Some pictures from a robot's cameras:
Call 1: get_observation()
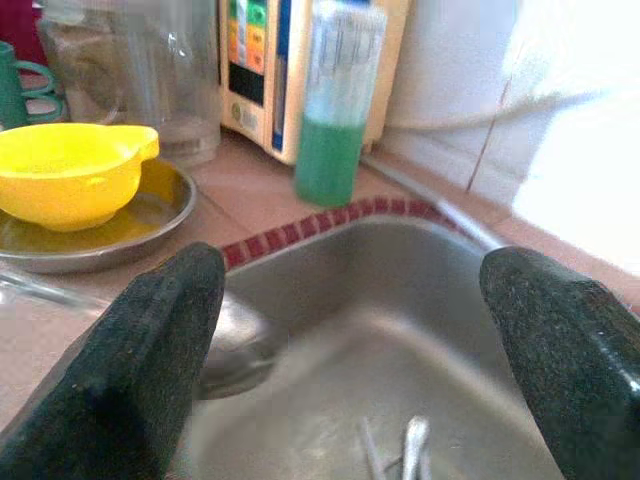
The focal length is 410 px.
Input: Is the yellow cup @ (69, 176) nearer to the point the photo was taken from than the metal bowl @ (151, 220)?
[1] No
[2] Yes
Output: 2
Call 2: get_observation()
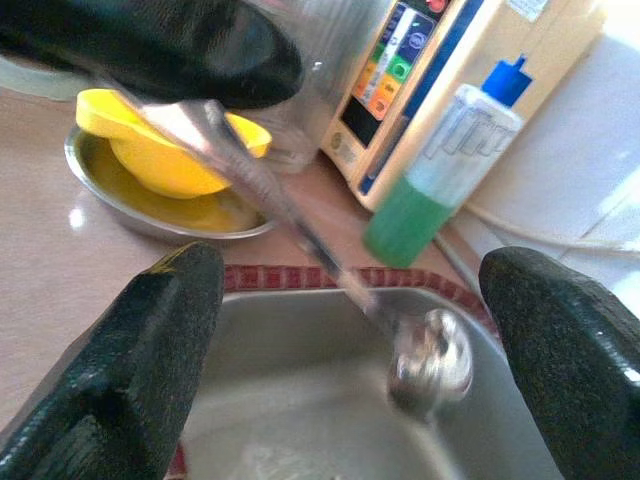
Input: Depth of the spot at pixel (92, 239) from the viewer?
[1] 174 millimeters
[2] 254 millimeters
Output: 2
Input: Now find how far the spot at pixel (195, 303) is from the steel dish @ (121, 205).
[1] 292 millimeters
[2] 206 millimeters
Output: 2
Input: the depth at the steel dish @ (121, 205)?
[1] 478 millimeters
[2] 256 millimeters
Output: 2
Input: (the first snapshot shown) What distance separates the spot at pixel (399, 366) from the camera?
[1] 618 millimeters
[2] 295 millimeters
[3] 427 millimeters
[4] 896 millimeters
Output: 3
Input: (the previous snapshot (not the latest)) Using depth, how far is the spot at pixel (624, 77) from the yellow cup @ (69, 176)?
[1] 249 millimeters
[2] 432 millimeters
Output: 2
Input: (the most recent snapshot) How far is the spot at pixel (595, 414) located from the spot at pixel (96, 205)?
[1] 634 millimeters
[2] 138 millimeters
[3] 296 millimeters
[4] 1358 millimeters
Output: 3
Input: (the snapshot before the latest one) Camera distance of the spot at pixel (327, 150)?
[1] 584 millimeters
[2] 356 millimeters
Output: 2
